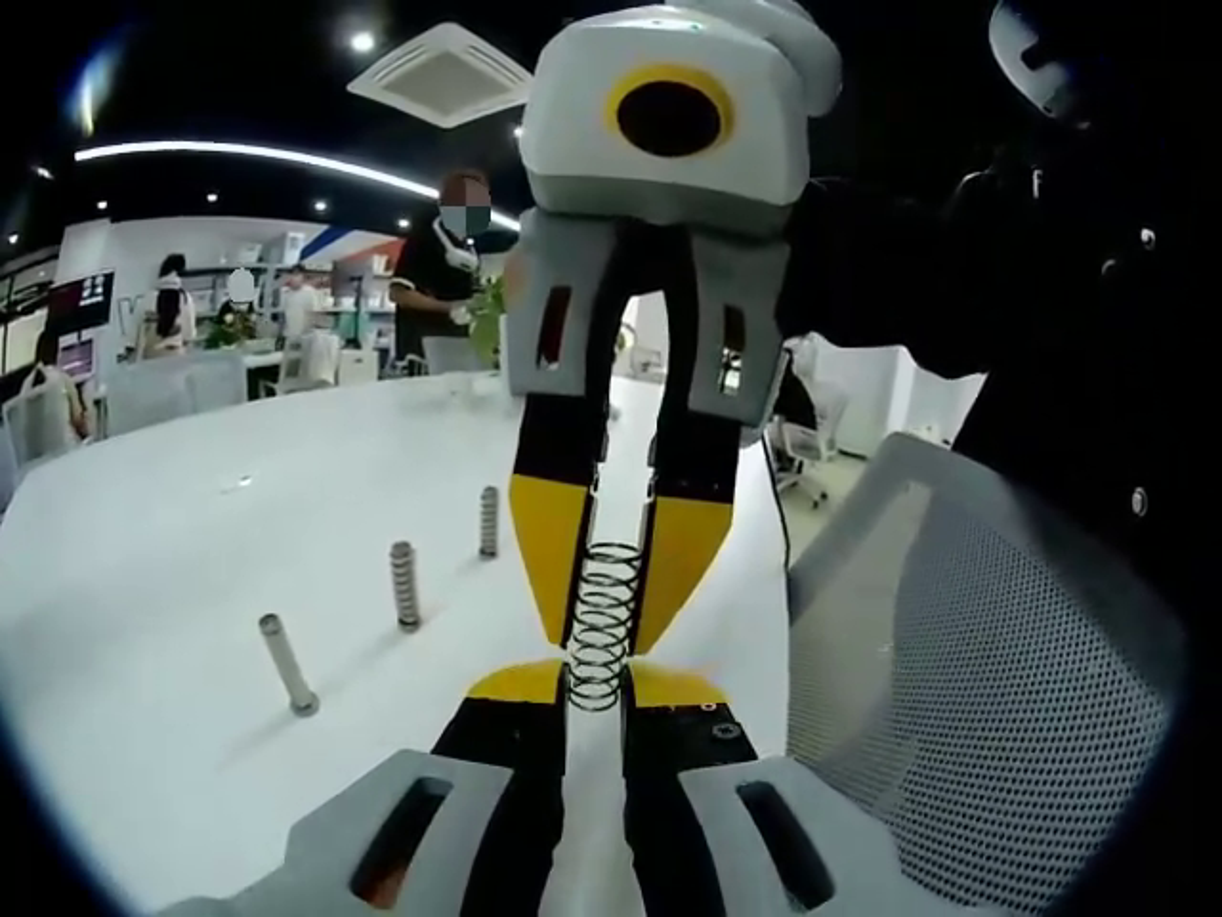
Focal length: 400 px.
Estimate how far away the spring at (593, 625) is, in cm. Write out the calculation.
Real size ≈ 1.5 cm
Opposite edges: (574, 622), (629, 631)
Size in the image = sqrt((629 - 574)^2 + (631 - 622)^2) = 56 px
Distance from the camera = focal length * real size / size in the image = 400 * 1.5 / 56 = 10.7 cm
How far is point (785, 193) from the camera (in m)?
0.079
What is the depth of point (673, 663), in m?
0.224
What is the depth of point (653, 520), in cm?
10.1
